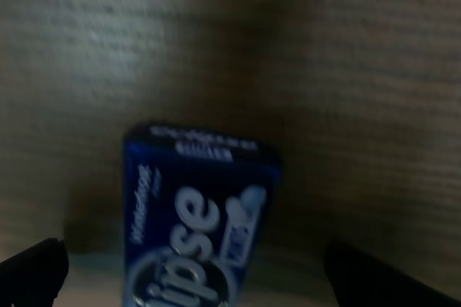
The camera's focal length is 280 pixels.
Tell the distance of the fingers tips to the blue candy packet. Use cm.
Roughly 3.2 cm.
